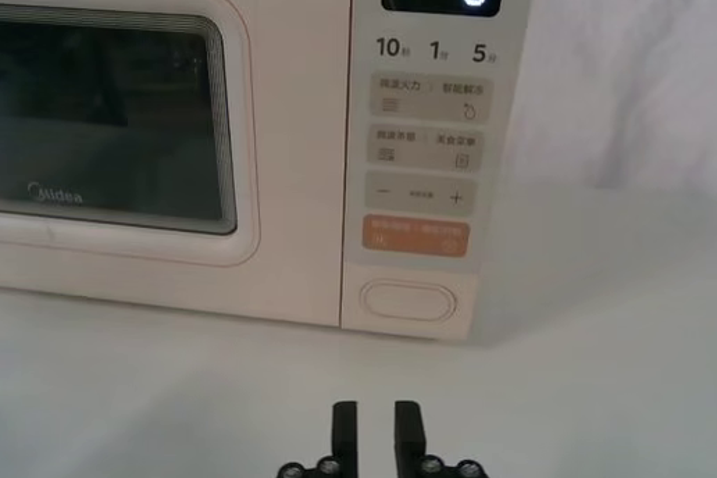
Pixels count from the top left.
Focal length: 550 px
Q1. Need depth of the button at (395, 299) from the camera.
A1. 331 mm

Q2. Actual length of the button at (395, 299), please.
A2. 57 mm

